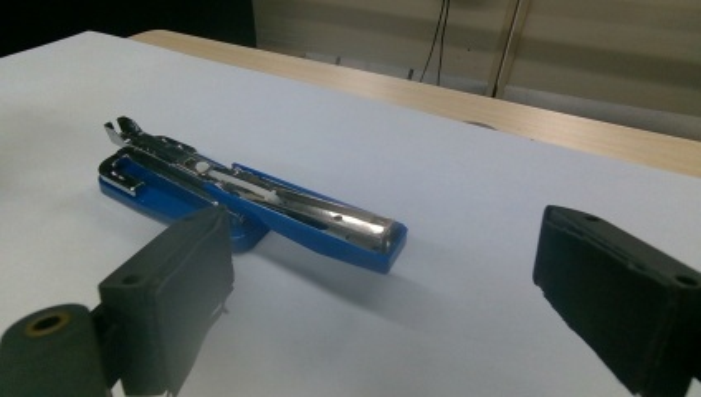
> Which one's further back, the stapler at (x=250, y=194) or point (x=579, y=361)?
My answer is the stapler at (x=250, y=194).
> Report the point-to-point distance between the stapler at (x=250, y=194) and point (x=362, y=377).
~106 mm
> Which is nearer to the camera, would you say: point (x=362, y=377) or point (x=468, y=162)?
Point (x=362, y=377) is closer.
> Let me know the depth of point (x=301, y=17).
Looks like 1477 mm.
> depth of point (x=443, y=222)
Estimated at 220 mm.
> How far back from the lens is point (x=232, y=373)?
Close to 154 mm.
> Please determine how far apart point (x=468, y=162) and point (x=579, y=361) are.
Estimated: 147 mm.
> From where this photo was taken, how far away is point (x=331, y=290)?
That's 185 mm.
